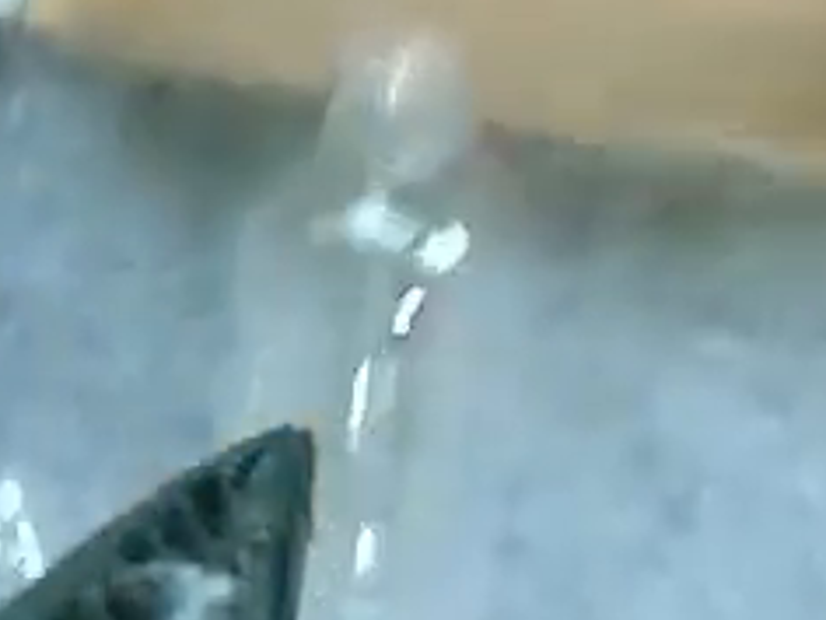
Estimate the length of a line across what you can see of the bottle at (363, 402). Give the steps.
Physical size: about 3.9 cm
Opposite edges: (229, 402), (463, 402)
Size in pixels = 463 - 229 = 234 px
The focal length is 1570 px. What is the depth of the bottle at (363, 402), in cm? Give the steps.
Depth = focal length * physical size / size in pixels = 1570 * 3.9 / 234 = 26.2 cm
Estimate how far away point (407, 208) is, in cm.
26.2
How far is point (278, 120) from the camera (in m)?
0.262
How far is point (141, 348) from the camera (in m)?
0.264
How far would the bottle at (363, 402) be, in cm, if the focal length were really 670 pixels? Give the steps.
Depth = focal length * physical size / size in pixels = 670 * 3.9 / 234 = 11.2 cm
